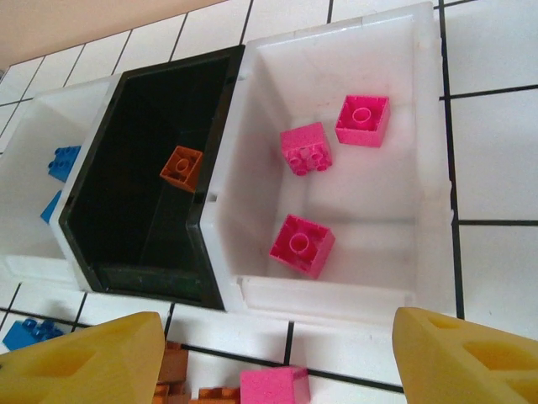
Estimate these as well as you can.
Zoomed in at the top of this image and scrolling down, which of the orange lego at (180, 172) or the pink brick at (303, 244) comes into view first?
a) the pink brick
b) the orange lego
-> b)
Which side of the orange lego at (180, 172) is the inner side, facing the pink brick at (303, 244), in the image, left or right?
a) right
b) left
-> a)
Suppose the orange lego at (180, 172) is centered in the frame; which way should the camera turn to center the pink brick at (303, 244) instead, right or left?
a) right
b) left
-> a)
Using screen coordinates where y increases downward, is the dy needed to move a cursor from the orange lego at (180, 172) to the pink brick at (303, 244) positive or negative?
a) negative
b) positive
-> b)
